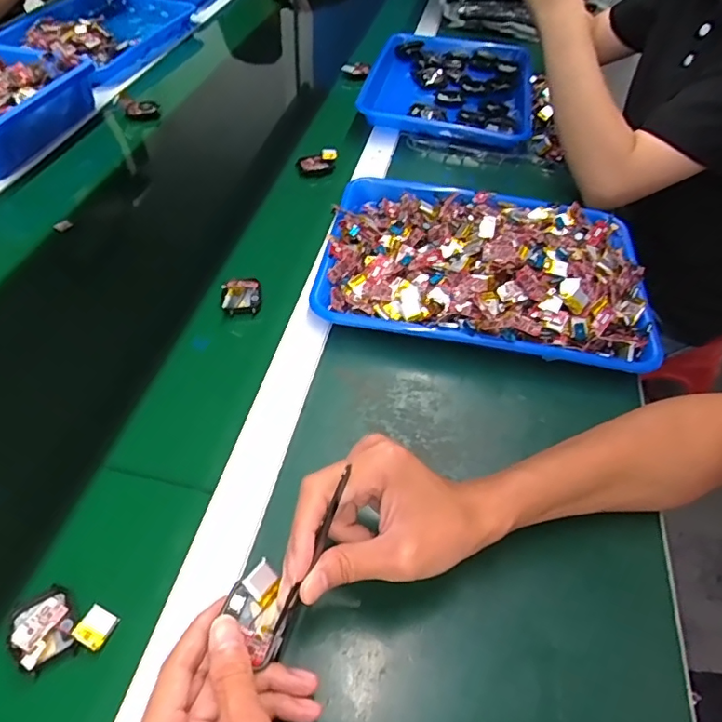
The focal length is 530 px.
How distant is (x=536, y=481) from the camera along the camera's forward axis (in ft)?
1.137

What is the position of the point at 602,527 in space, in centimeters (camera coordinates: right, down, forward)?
(17.9, 12.3, 38.9)

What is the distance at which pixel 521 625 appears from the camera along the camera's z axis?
350 mm

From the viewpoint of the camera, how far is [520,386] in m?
0.478

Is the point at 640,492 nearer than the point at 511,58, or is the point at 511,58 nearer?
the point at 640,492

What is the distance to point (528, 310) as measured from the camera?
19.03 inches

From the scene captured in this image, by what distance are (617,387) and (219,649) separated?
0.387 meters

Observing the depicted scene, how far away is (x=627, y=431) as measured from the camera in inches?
15.01

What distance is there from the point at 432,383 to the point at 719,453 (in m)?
0.222

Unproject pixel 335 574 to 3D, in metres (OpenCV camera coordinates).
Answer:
(-0.015, 0.121, 0.298)

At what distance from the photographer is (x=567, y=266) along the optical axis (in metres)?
0.490

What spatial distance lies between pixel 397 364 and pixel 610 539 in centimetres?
22.2

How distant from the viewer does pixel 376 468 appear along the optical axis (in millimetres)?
301

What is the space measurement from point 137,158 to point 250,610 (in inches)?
92.55

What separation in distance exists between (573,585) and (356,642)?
0.509 ft

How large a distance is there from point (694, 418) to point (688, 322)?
51.7 centimetres

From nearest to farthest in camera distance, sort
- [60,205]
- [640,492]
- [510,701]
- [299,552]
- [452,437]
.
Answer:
[299,552]
[510,701]
[640,492]
[452,437]
[60,205]

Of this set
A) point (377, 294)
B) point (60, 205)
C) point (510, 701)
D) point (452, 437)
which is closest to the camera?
point (510, 701)

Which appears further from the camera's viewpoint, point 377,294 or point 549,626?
point 377,294

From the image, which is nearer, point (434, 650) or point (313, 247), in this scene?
point (434, 650)

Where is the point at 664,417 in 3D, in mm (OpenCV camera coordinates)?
(225, 42, 388)

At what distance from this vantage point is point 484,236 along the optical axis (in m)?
0.544

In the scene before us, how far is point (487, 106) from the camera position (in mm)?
787
